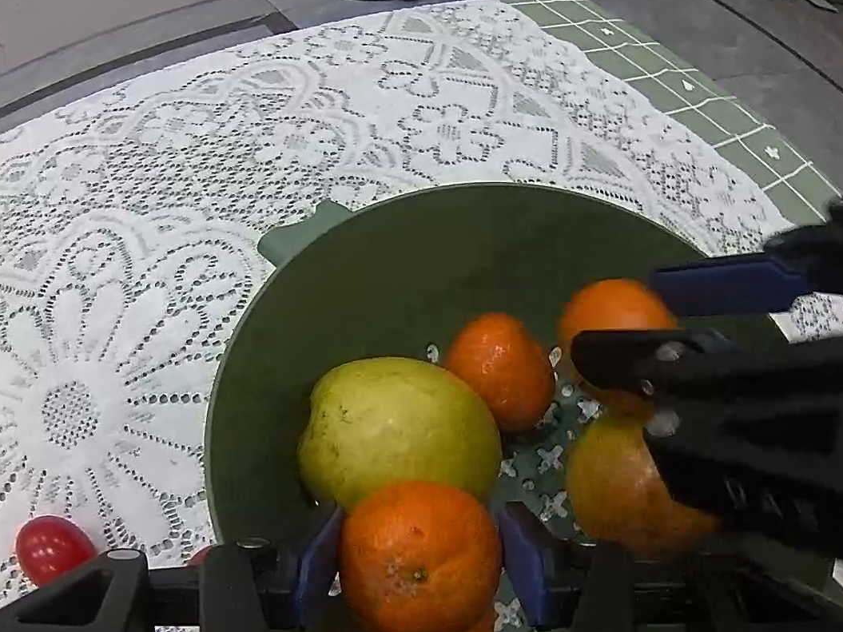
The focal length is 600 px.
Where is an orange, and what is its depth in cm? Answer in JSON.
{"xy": [495, 355], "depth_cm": 21.9}
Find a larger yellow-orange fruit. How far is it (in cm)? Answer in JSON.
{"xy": [618, 499], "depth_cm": 18.9}
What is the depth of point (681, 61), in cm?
47.1
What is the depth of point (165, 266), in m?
0.284
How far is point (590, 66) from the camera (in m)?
0.431
